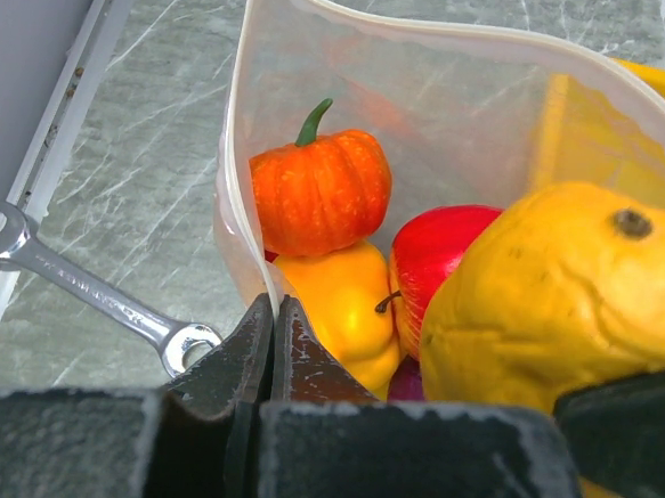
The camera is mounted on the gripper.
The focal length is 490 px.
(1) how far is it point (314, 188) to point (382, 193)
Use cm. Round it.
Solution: Around 3 cm, point to point.
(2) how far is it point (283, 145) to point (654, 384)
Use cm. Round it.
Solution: Around 19 cm, point to point.
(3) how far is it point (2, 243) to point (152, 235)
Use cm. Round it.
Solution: Around 11 cm, point to point.
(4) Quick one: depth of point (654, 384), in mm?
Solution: I'd estimate 87 mm.
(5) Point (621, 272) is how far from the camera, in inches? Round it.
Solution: 4 in or so.
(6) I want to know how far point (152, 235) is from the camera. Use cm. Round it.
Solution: Estimated at 37 cm.
